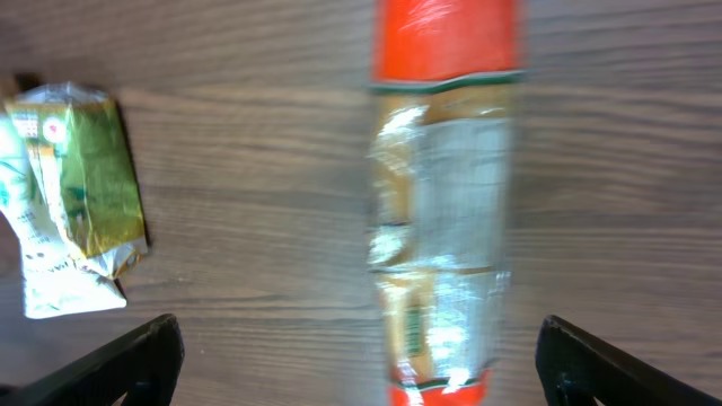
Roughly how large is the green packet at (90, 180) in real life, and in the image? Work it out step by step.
Real span ≈ 13.9 cm
Endpoints: (51, 84), (127, 268)
Span in the image = √((127 − 51)² + (268 − 84)²) = 199 px
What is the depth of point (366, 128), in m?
0.230
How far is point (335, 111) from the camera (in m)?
0.230
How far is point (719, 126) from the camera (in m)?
0.187
